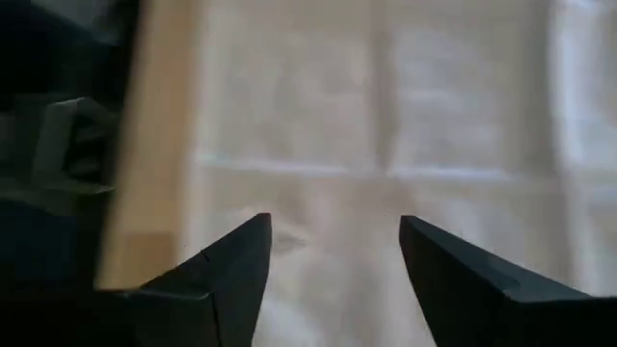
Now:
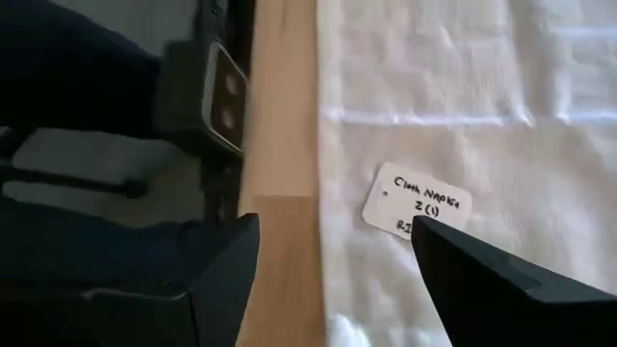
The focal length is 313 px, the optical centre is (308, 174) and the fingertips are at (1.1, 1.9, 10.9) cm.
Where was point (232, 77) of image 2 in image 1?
[89, 127]
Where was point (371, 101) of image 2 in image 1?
[239, 148]
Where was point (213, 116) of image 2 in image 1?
[66, 167]
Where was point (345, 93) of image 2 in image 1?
[216, 138]
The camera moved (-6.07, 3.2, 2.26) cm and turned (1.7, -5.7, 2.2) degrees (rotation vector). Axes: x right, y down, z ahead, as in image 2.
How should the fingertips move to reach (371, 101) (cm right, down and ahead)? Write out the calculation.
Same point in image 1: (239, 148)
Lens distortion: small
With the camera's turn undone = (239, 148) rotated by (-1.7, 5.7, -2.2) degrees = (270, 160)
Parallax in x = 270 − 371 = -101 px
Pixels from centre = 270 − 308 = -38 px
Depth = (focal length × move right − pixels from centre × move ahead) ÷ parallax = (313 × (-6.07) − (-38) × 2.26) ÷ (-101) = (-1899.91 − (-85.88)) ÷ (-101) = -1814.03 ÷ (-101) = 18.0 cm
Right of the camera = (x − centre x) × depth ÷ focal length = (371 − 308) × 18.0 ÷ 313 = 3.6 cm
Down from the camera = (y − centre y) × depth ÷ focal length = (101 − 174) × 18.0 ÷ 313 = -4.2 cm
From the fingertips = (right, down, depth) − fingertips = (3.6, -4.2, 18.0) − (1.1, 1.9, 10.9) = (2.5, -6.1, 7.1) cm
If I closed now, would that point be between the fingertips? no
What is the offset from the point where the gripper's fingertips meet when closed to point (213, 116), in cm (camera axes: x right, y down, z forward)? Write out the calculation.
Same point in image 1: (66, 167)
Lens distortion: small
With the camera's turn undone = (66, 167) rotated by (-1.7, 5.7, -2.2) degrees = (112, 185)
Parallax in x = 112 − 213 = -101 px
Pixels from centre = 112 − 308 = -196 px
Depth = (focal length × move right − pixels from centre × move ahead) ÷ parallax = (313 × (-6.07) − (-196) × 2.26) ÷ (-101) = (-1899.91 − (-442.96)) ÷ (-101) = -1456.95 ÷ (-101) = 14.4 cm
Right of the camera = (x − centre x) × depth ÷ focal length = (213 − 308) × 14.4 ÷ 313 = -4.4 cm
Down from the camera = (y − centre y) × depth ÷ focal length = (116 − 174) × 14.4 ÷ 313 = -2.7 cm
From the fingertips = (right, down, depth) − fingertips = (-4.4, -2.7, 14.4) − (1.1, 1.9, 10.9) = (-5.5, -4.6, 3.5) cm
If I closed now, would that point be between the fingertips? no
